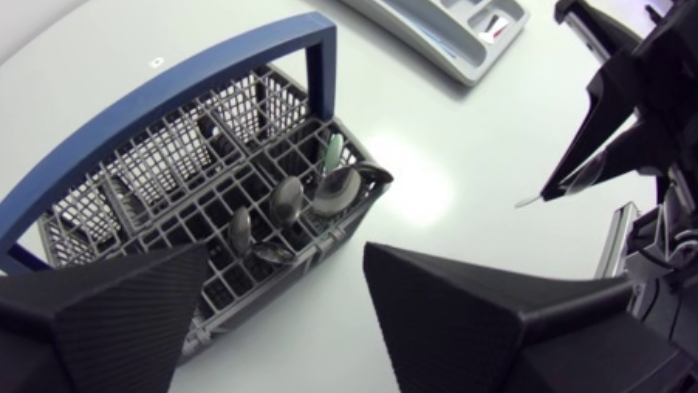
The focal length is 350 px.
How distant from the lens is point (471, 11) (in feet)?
1.512

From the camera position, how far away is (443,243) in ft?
1.159

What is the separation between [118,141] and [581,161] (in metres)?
0.231

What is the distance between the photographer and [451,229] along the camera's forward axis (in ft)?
1.183

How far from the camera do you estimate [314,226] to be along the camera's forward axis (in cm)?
21.4

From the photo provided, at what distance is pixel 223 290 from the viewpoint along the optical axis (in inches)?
7.58

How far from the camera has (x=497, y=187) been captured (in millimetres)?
391

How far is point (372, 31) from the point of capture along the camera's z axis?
0.460 meters

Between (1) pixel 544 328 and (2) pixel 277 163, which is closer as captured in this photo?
(1) pixel 544 328

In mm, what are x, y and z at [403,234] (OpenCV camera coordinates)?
(55, 38, 350)

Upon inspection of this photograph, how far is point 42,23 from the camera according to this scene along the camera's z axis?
1.240 feet

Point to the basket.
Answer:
(153, 174)

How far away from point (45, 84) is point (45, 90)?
0.015 meters

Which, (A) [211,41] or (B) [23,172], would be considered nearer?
(B) [23,172]

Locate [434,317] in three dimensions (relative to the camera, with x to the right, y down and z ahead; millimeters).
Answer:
(19, 26, 71)

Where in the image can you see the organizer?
(485, 36)

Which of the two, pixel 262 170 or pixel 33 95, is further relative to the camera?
pixel 33 95

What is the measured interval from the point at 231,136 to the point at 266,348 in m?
0.187

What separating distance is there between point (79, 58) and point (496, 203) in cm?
59.6
